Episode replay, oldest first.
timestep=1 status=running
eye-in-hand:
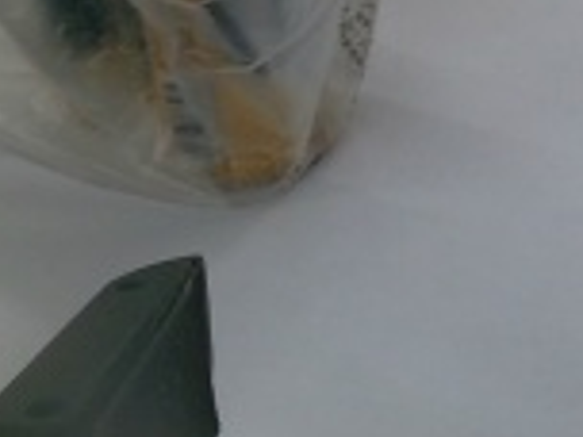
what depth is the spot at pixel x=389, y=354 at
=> Roughly 20.6 centimeters
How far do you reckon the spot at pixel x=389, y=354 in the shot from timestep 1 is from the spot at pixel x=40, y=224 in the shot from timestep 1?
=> Roughly 12.6 centimeters
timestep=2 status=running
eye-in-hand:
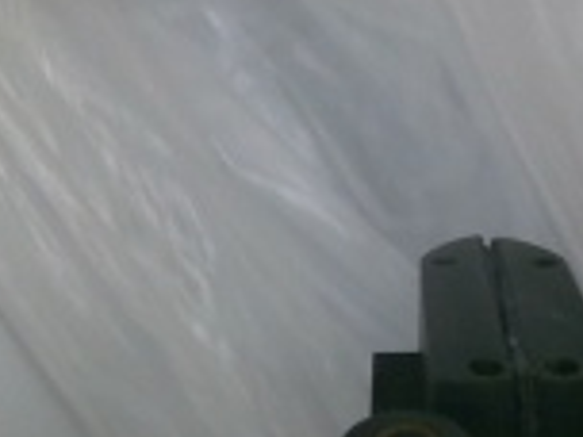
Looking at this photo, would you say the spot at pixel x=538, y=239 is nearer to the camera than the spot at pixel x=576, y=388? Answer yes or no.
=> No
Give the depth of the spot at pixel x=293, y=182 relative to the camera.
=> Roughly 13.1 centimeters
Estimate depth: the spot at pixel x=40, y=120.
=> Roughly 12.8 centimeters
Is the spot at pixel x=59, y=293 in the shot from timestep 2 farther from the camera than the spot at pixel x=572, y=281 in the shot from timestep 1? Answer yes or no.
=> No
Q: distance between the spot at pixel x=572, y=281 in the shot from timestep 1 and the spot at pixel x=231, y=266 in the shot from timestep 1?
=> Roughly 9.6 centimeters
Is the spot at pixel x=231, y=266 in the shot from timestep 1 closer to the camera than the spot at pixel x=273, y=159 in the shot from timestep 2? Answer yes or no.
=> No
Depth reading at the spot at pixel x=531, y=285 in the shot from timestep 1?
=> Roughly 21.5 centimeters
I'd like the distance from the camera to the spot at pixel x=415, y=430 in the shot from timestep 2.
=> Roughly 7.2 centimeters
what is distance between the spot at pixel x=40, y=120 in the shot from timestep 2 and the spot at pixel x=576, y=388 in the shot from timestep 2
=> Roughly 8.7 centimeters
